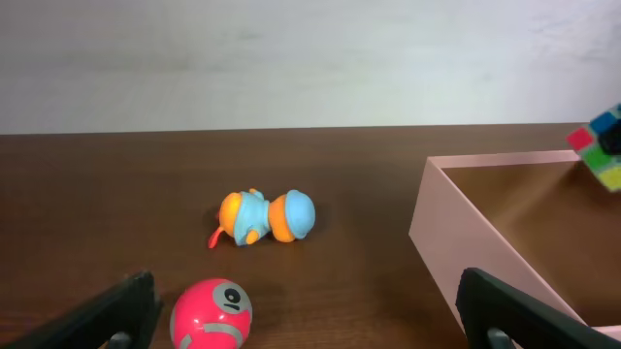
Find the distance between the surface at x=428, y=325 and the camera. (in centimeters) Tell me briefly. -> Somewhere near 26.8 cm.
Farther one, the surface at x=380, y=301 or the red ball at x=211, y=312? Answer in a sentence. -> The surface at x=380, y=301 is further away.
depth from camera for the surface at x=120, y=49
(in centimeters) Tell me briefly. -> 52.8 cm.
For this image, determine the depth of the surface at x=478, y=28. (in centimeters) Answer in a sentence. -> It's 56.9 cm away.
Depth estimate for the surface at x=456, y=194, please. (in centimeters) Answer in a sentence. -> That's 26.6 cm.
